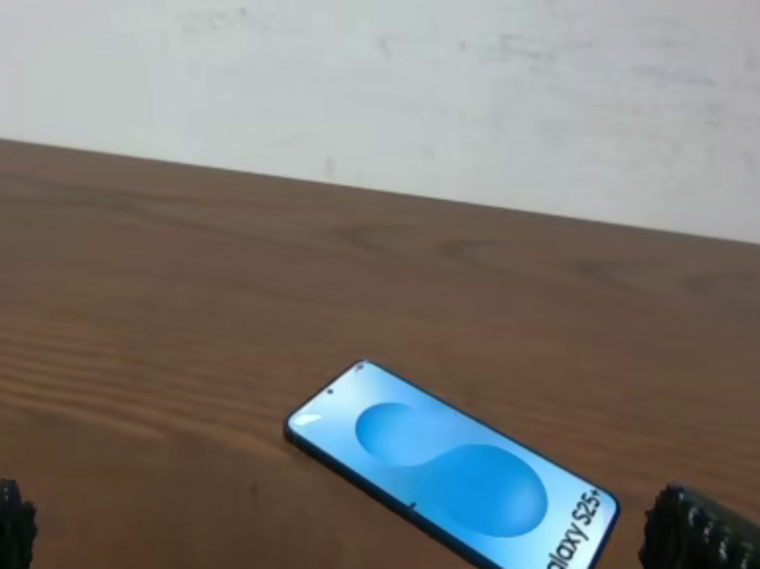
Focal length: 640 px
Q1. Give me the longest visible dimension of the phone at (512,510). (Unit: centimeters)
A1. The maximum extent of the phone at (512,510) is roughly 15.5 cm.

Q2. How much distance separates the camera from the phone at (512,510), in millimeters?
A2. From the viewpoint of this photo, the phone at (512,510) is 295 mm away.

